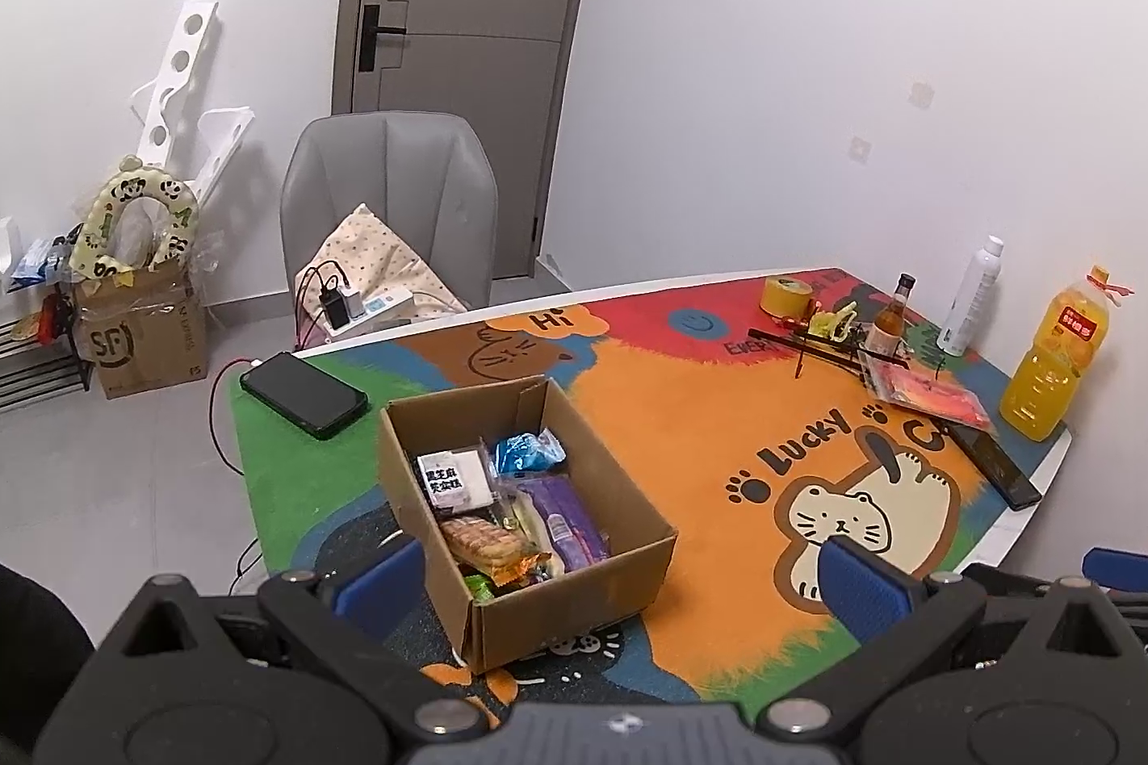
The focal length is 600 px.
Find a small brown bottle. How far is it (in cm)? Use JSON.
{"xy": [886, 329], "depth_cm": 89.5}
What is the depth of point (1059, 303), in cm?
73.3
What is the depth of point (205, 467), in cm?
136.1
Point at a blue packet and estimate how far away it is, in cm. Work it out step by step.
Location: (523, 453)
Edges: (494, 460), (561, 446)
Apparent size = √((561 − 494)² + (460 − 446)²) = 68 px
Real size ≈ 6.1 cm
Distance = focal length × real size / apparent size = 600 × 6.1 / 68 = 53.8 cm
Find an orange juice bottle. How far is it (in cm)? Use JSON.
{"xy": [1074, 326], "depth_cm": 71.6}
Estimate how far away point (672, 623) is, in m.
0.466
